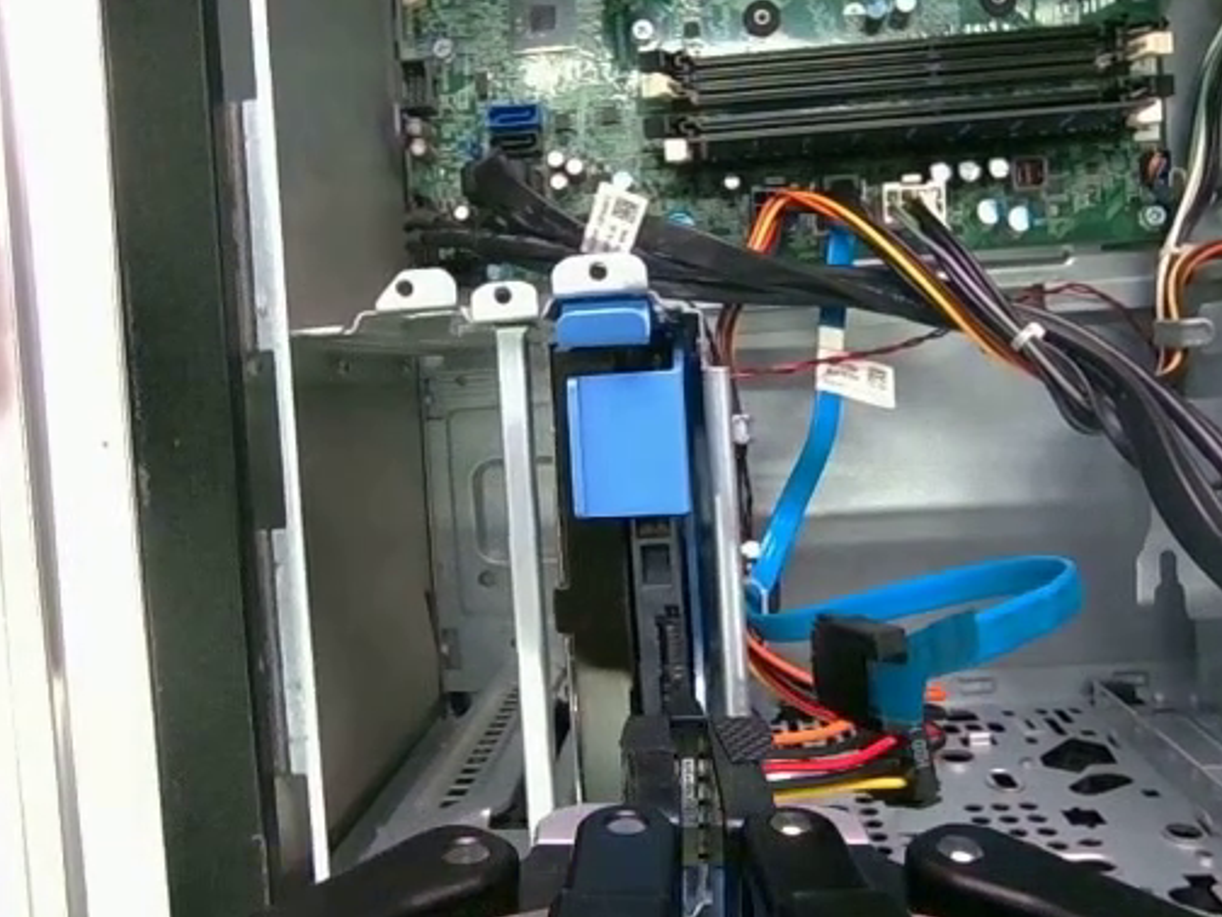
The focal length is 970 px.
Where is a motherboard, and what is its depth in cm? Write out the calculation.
Position in the image: (692, 3)
Opposite edges: (401, 24), (1160, 24)
Span in the image = 1160 - 401 = 759 px
Real span ≈ 24.0 cm
Distance = focal length · real span / span in the image = 970 · 24.0 / 759 = 30.7 cm
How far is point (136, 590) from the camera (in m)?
0.168
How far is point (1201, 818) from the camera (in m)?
0.233
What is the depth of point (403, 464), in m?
0.310
